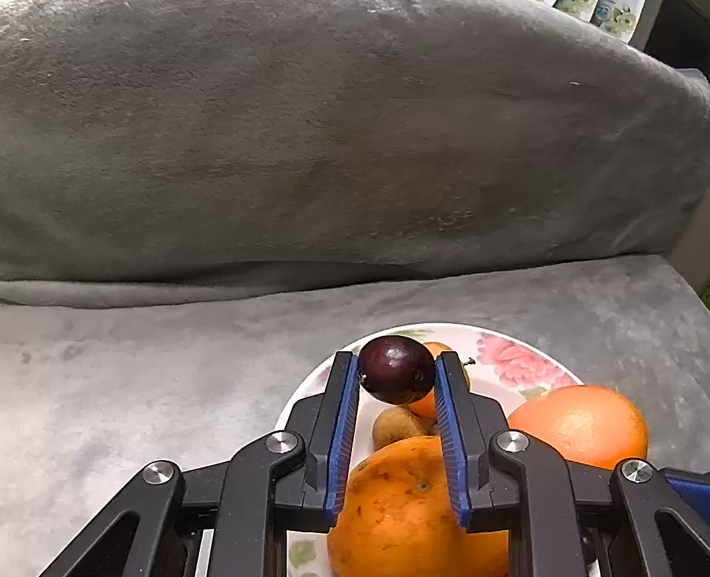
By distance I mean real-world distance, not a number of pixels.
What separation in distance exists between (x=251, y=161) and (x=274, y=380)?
0.112 meters

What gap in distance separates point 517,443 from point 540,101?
0.209 metres

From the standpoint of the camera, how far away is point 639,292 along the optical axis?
0.314 m

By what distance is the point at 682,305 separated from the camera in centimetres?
31.1

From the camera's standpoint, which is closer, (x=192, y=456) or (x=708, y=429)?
(x=192, y=456)

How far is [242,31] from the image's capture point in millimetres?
142

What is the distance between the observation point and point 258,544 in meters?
0.057

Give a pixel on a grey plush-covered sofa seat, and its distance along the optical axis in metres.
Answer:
[71,416], 0.170 metres

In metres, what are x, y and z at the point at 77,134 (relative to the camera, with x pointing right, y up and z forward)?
(-0.131, 0.067, 0.148)

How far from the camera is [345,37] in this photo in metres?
0.154

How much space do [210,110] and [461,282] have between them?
205mm

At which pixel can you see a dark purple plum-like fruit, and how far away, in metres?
(397,369), 0.117 metres

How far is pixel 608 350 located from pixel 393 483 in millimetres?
219

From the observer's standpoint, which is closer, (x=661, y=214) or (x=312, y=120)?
(x=312, y=120)

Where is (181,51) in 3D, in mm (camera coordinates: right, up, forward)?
(-75, 96, 139)

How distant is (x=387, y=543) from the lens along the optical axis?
11.3 centimetres

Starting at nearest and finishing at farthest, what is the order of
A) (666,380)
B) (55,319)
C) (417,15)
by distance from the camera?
1. (417,15)
2. (55,319)
3. (666,380)

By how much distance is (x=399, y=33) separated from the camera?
0.523 ft

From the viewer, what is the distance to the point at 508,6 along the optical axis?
6.60 inches
